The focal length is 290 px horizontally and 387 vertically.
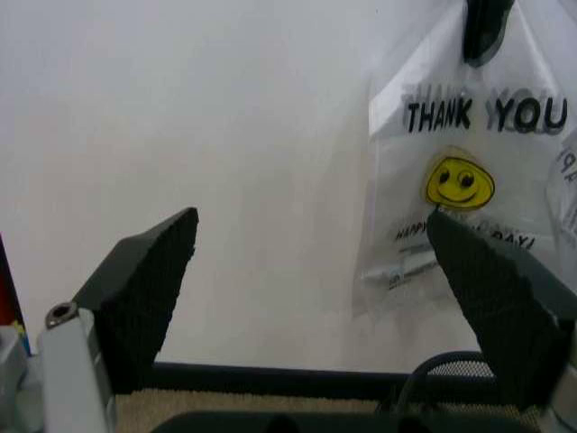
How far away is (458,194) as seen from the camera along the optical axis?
47.4cm

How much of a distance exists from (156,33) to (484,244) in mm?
488

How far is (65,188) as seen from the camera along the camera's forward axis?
0.510m

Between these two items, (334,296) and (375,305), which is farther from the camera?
(334,296)

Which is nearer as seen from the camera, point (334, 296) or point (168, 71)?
point (168, 71)

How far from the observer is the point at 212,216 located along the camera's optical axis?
0.519 metres

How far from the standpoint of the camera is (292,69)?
0.453 m

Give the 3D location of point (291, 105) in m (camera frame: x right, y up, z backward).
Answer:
(0.006, 0.134, -0.468)

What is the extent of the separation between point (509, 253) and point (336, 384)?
0.575 m

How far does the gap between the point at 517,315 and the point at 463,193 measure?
45.0 centimetres

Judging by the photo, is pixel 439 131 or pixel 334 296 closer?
pixel 439 131

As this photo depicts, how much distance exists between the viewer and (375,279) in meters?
0.462

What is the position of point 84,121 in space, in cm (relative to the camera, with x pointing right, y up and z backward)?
(-33.6, 11.9, -47.9)

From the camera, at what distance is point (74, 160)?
1.628 ft

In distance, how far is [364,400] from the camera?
610 millimetres

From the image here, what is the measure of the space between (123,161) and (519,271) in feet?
1.786

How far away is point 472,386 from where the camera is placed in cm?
60.3

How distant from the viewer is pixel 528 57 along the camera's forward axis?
0.412 m

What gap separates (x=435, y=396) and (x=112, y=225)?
0.682m

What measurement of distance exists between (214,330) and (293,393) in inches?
7.59

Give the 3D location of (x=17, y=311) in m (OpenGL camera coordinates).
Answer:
(-0.544, -0.141, -0.585)
